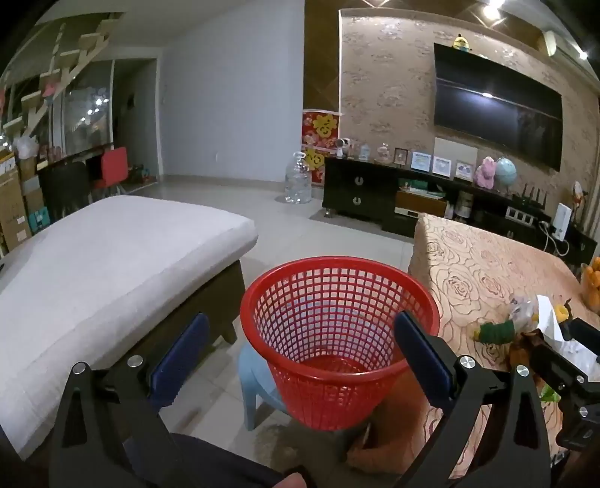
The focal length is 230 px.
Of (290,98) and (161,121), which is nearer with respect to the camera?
(290,98)

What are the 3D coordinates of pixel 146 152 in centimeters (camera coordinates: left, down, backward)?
(250.2, -158.5, -291.3)

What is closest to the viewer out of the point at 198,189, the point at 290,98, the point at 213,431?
the point at 213,431

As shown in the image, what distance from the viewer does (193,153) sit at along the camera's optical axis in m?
2.557

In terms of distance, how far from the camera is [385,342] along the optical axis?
0.288 meters

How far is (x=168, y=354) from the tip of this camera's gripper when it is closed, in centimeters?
7.8

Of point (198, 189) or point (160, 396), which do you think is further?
point (198, 189)

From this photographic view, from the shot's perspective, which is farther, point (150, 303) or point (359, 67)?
point (359, 67)

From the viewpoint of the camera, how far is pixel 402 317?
99 mm

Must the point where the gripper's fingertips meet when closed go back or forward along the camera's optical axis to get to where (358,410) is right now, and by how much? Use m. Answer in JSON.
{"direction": "forward", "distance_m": 0.073}

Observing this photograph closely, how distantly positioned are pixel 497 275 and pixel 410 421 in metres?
0.404

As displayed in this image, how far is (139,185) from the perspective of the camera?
2905 millimetres

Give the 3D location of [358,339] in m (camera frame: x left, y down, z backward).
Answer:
(-0.088, 0.135, -0.326)

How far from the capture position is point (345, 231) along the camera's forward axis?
1.490m

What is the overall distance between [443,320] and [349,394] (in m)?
0.201

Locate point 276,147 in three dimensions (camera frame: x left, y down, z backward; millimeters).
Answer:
(223, -976, -2064)

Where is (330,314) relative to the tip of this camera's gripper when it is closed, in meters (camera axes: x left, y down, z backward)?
(-0.047, 0.062, -0.211)

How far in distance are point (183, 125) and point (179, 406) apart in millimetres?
3067

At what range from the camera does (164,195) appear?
2305 millimetres

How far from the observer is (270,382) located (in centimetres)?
32.4

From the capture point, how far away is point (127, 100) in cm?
263.4

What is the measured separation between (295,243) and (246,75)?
186.8 cm

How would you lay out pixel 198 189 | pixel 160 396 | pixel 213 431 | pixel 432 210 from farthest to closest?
1. pixel 198 189
2. pixel 432 210
3. pixel 213 431
4. pixel 160 396

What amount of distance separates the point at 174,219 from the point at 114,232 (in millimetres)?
163

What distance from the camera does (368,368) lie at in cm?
31.0

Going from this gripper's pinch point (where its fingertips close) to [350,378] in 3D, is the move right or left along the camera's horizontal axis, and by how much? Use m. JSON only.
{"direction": "right", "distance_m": 0.036}

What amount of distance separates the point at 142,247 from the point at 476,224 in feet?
5.548
